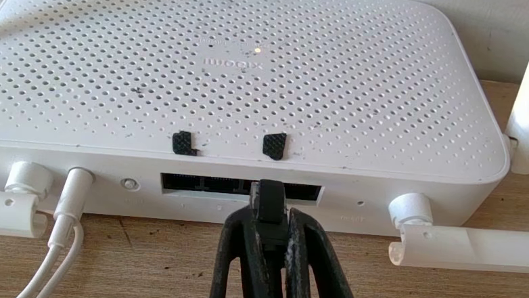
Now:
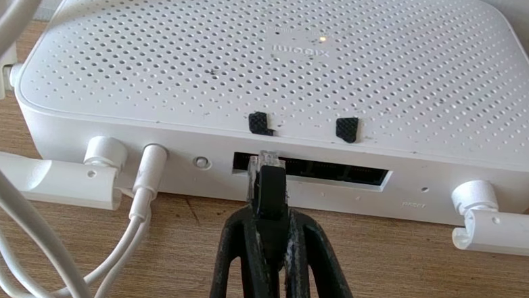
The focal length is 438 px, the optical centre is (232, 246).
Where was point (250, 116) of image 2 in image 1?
[174, 135]
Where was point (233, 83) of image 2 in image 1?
[159, 101]
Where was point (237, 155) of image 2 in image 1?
[164, 176]
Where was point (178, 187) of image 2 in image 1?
[109, 208]
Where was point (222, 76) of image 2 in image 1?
[149, 94]
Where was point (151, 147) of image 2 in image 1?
[75, 171]
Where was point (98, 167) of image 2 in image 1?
[17, 195]
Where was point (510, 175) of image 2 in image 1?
[443, 187]
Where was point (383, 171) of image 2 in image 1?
[316, 187]
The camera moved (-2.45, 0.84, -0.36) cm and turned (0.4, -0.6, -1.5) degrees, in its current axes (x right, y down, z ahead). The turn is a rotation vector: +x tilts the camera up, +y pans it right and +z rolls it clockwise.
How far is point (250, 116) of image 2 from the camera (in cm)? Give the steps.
In image 1: (174, 135)
Lens distortion: small
Without the rotation = (174, 135) rotated by (-0.4, 0.6, 1.5) degrees = (182, 137)
Shift in x = 182 - 250 = -68 px
Pixels from centre = 182 - 232 = -50 px
Depth = (focal length * move right - pixels from centre * move ahead) / shift = (438 * (-2.45) - (-50) * (-0.36)) / (-68) = (-1073.1 - 18) / (-68) = -1091.1 / (-68) = 16.0 cm
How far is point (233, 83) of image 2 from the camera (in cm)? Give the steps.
In image 1: (159, 101)
Lens distortion: small
Without the rotation = (159, 101) rotated by (-0.4, 0.6, 1.5) degrees = (168, 103)
Shift in x = 168 - 233 = -65 px
Pixels from centre = 168 - 232 = -64 px
Depth = (focal length * move right - pixels from centre * move ahead) / shift = (438 * (-2.45) - (-64) * (-0.36)) / (-65) = (-1073.1 - 23.04) / (-65) = -1096.14 / (-65) = 16.9 cm
